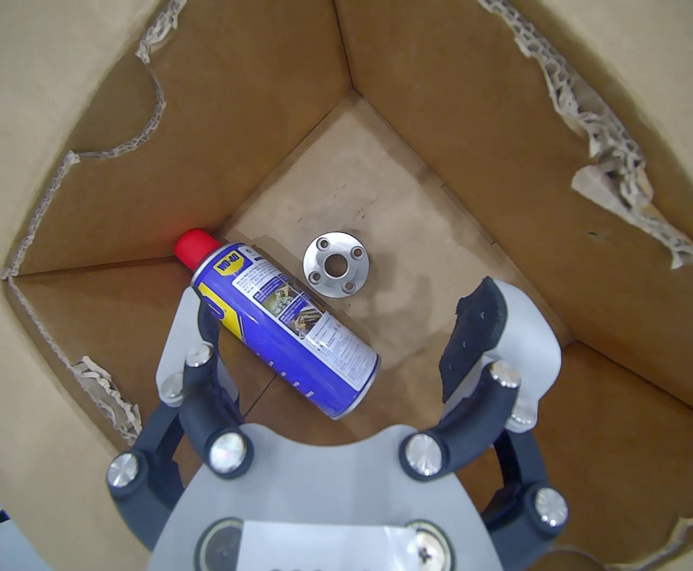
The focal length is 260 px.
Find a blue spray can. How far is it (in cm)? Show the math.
Location: (287, 323)
Opposite edges: (208, 255), (364, 396)
Size in the image = √((364 - 208)² + (396 - 255)²) = 210 px
Actual size ≈ 15.7 cm
Distance from the camera = focal length · actual size / size in the image = 260 · 15.7 / 210 = 19.4 cm
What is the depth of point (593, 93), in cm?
6.3
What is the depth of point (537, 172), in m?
0.103
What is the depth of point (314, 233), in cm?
23.9
